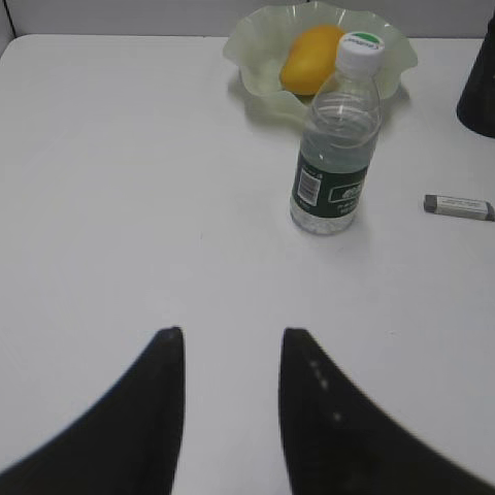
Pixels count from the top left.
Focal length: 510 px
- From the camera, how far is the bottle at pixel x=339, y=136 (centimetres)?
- about 37.8 centimetres
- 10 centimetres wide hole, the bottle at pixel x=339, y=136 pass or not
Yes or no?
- yes
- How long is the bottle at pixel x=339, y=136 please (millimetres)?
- about 171 millimetres
